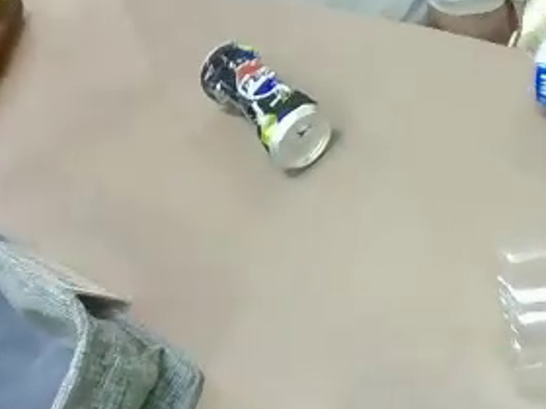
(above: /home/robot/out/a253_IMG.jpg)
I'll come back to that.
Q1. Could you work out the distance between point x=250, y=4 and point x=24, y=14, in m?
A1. ~0.318 m

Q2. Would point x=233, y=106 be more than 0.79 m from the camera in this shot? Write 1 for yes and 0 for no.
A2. 0

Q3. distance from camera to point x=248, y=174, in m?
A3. ~0.518 m

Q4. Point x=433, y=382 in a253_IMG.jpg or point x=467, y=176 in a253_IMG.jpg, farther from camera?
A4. Point x=467, y=176 in a253_IMG.jpg

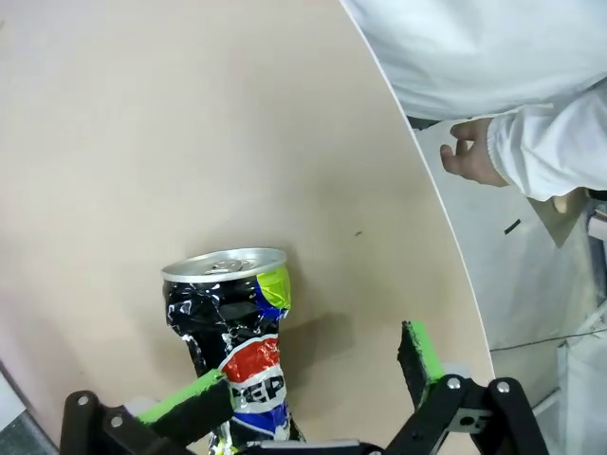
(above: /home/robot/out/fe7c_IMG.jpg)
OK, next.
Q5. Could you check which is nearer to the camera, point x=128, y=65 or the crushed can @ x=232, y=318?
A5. The crushed can @ x=232, y=318

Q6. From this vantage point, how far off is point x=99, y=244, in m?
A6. ~0.159 m

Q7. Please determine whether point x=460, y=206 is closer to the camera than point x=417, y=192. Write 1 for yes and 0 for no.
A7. 0

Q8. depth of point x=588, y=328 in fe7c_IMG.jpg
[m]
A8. ~1.173 m

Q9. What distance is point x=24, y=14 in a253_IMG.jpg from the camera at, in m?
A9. ~0.784 m

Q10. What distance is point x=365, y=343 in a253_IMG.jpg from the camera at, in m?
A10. ~0.411 m

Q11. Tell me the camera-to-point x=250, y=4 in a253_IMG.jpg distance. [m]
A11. ~0.629 m

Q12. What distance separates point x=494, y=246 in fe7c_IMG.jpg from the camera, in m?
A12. ~1.093 m

